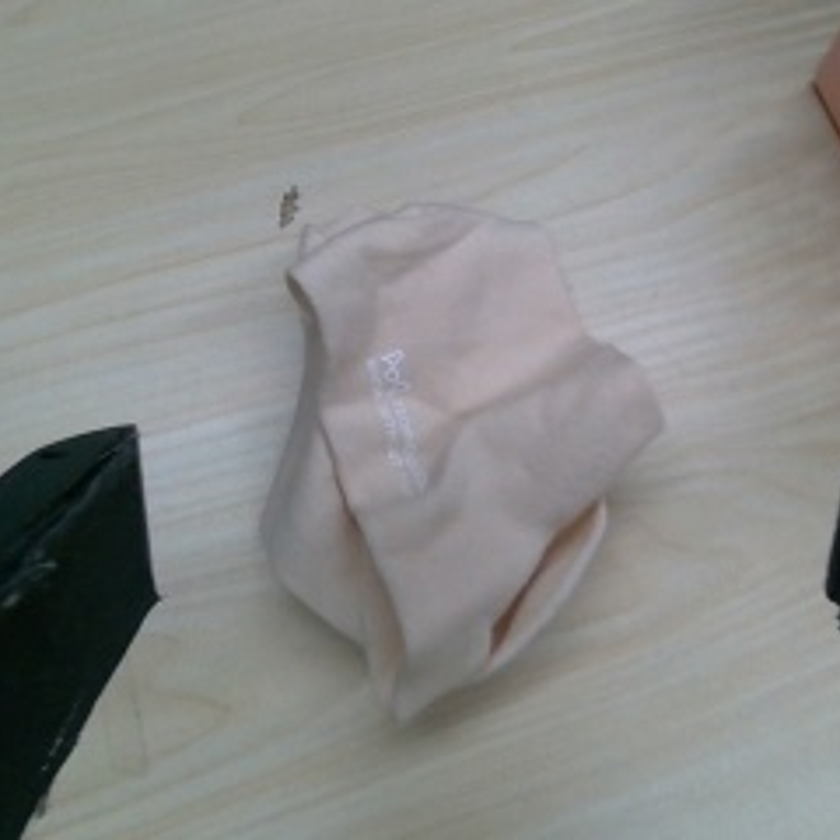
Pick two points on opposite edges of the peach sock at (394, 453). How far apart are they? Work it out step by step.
Physical size ≈ 10.4 cm
Endpoints: (268, 547), (580, 317)
Apparent size = √((580 − 268)² + (547 − 317)²) = 388 px
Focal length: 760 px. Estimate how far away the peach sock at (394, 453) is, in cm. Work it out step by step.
Depth = focal length × physical size / apparent size = 760 × 10.4 / 388 = 20.4 cm
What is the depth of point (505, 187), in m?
0.251
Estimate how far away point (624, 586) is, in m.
0.210
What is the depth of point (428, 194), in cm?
25.1
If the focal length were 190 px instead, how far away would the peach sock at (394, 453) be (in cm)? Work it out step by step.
Depth = focal length × physical size / apparent size = 190 × 10.4 / 388 = 5.1 cm
